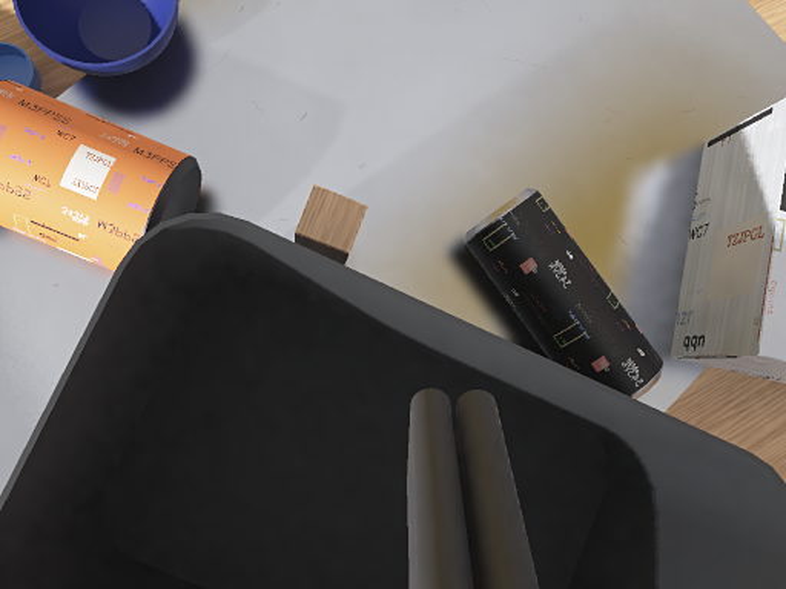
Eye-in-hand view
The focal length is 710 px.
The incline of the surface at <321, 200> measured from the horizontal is 0°.
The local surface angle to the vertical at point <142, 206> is 85°.
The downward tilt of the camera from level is 81°.
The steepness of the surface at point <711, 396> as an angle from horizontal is 0°.
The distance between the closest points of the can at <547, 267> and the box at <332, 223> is 6.5 centimetres.
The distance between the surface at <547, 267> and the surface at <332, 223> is 13.1 centimetres.
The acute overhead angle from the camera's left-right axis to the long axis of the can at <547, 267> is 53°.
